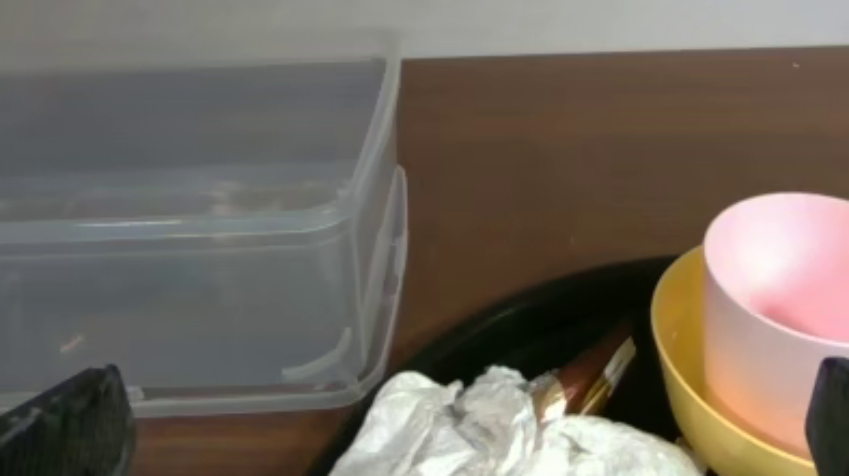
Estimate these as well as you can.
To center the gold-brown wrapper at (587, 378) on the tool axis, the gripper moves 1.7 inches right and 4.9 inches down.
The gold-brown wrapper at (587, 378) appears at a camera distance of 10.6 inches.
